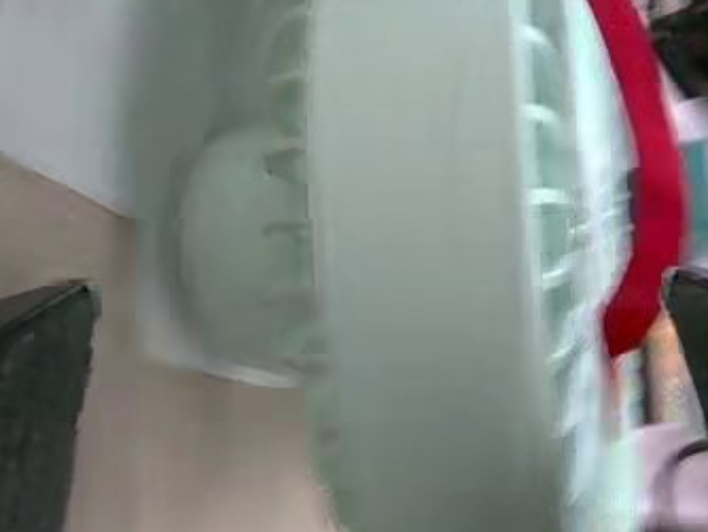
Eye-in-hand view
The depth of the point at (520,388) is 0.08 meters.
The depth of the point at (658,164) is 0.09 meters.
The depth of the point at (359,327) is 0.08 meters.
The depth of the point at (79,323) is 0.09 meters.
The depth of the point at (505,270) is 0.08 meters.
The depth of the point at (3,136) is 0.12 meters.
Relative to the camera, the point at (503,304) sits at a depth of 0.08 meters.
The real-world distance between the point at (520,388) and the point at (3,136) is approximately 0.08 meters.
